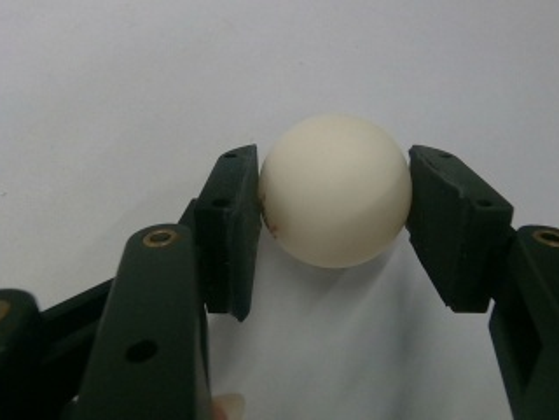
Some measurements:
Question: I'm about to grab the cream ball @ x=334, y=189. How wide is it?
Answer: 3.4cm

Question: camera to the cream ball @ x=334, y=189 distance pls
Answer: 7.7cm

